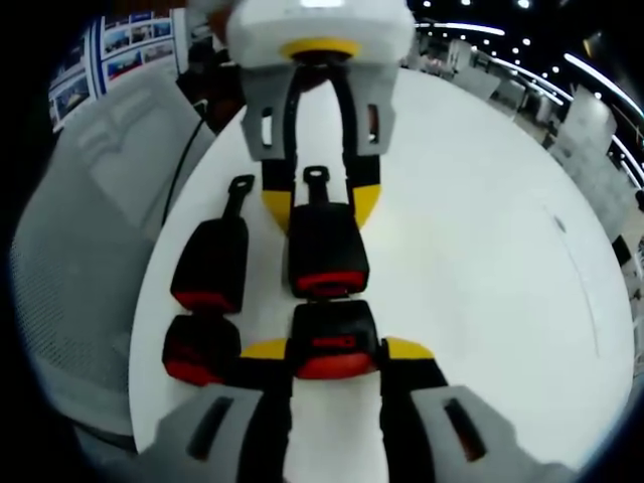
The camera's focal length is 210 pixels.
1. Which one is more distant from the lens: the spot at pixel (477, 221) or the spot at pixel (257, 112)?
My answer is the spot at pixel (477, 221).
2. Need the camera-distance difference: the spot at pixel (161, 200) minus the spot at pixel (162, 237). (Unit: mm)
That's about 32 millimetres.
3. How far away from the viewer does the spot at pixel (246, 275) sit? (Unit: mm)
That's 158 millimetres.
4. How much distance lies between the spot at pixel (161, 200) and the spot at pixel (188, 129), point to point? (Unit: mm)
134 millimetres
5. depth of the spot at pixel (377, 115)
(Unit: mm)
Estimated at 112 millimetres.
6. From where this photo was taken, how far away is the spot at pixel (188, 129)? (Unit: mm)
Estimated at 247 millimetres.
7. Determine the distance from the spot at pixel (162, 237) to the spot at pixel (477, 221). (Unit: mm)
Estimated: 349 millimetres.
